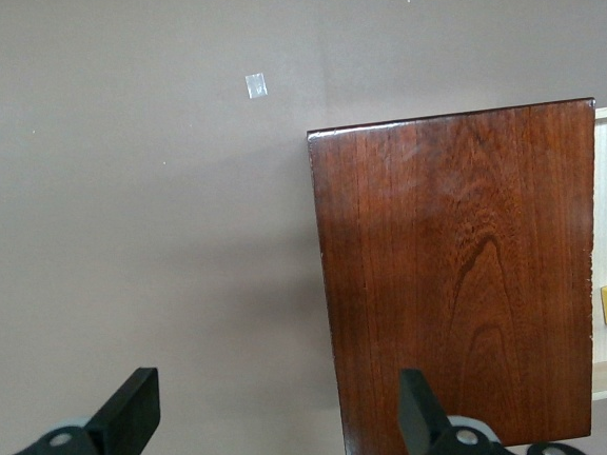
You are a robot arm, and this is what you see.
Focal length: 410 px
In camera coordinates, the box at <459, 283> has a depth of 15.2 inches.
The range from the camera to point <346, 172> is 14.4 inches.
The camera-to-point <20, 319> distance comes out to 24.2 inches.
